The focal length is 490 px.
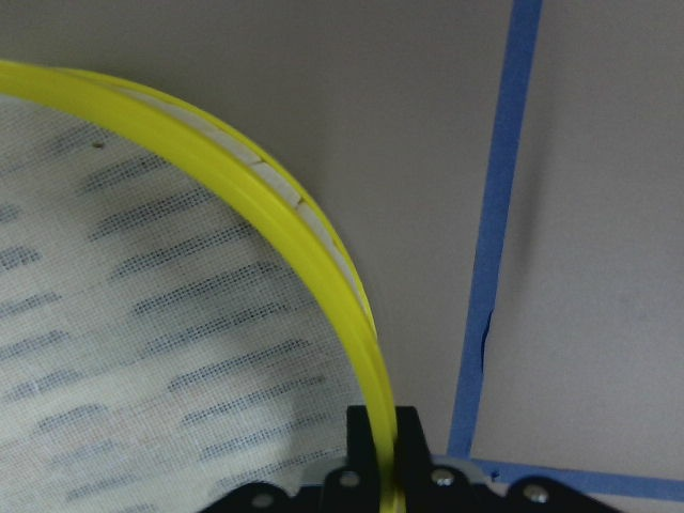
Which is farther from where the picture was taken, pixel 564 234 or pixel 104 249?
pixel 564 234

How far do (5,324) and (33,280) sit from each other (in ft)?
0.060

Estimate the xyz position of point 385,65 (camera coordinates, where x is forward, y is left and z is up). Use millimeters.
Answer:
(173, -13, 66)

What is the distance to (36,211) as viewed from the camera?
0.496 feet

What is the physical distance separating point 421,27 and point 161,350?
0.462ft

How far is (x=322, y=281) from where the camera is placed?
0.388ft

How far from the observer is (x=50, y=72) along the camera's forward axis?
0.108 m

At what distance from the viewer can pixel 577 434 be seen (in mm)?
200

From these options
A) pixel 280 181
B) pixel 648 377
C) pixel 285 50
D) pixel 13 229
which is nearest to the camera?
pixel 280 181

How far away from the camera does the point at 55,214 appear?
0.498 ft

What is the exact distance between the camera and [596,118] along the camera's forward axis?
0.175m

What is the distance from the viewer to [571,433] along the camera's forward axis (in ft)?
0.657

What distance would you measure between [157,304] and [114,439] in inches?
2.03

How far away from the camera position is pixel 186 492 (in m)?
0.175

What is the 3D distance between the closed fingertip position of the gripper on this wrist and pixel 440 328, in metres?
0.052

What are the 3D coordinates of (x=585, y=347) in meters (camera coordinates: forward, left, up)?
(0.193, -0.093, -0.037)

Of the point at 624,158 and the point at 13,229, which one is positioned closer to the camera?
the point at 13,229

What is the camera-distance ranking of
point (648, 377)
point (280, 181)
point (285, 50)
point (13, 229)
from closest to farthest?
point (280, 181), point (13, 229), point (285, 50), point (648, 377)

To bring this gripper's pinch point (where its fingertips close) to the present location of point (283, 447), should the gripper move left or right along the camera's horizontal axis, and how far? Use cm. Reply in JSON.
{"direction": "left", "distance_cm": 3.3}

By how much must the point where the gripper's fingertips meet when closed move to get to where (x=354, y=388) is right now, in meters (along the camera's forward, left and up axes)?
(0.000, 0.009, 0.016)

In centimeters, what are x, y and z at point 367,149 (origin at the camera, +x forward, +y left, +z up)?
(17.9, -0.7, 3.8)

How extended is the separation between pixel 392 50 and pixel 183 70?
0.074 meters

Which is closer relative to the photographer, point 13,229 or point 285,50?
point 13,229

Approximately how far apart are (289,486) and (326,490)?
0.229 ft

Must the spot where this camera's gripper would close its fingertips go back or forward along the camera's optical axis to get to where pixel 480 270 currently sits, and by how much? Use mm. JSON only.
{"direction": "forward", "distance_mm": 28}

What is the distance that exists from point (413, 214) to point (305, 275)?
7.7 centimetres

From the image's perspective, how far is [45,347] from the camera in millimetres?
162
